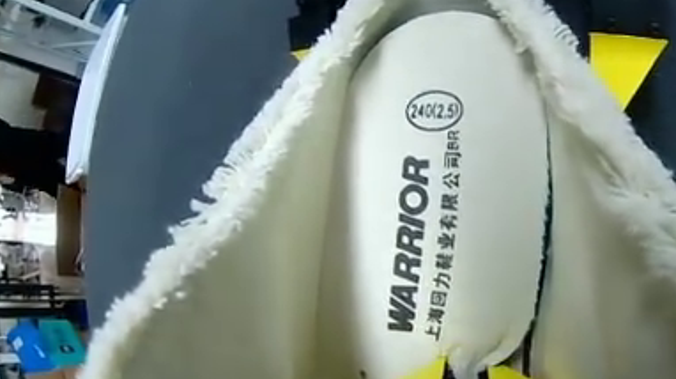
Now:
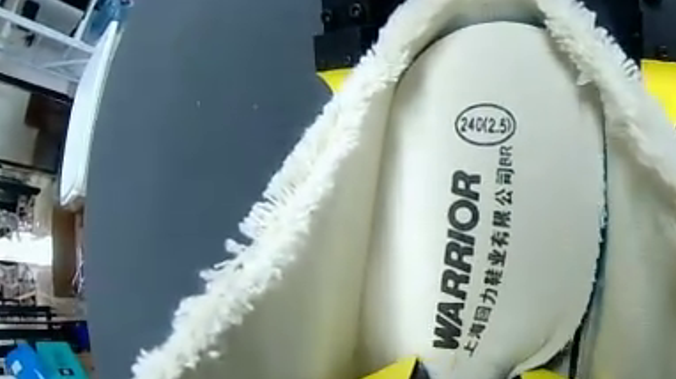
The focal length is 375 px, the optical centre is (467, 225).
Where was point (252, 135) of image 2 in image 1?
[232, 113]
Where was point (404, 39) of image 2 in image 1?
[359, 18]
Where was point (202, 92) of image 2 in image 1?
[191, 73]
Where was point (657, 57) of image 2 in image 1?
[606, 30]
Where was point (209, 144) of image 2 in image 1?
[195, 122]
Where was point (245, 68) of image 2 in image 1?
[230, 49]
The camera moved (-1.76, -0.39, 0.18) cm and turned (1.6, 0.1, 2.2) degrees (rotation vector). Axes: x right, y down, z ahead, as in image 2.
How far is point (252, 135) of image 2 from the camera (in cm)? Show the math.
Match in image 1: (232, 113)
Lens distortion: too large to triangulate
Depth ≈ 15.8 cm
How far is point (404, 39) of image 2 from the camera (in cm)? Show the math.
Match in image 1: (359, 18)
Lens distortion: too large to triangulate
Depth ≈ 8.7 cm
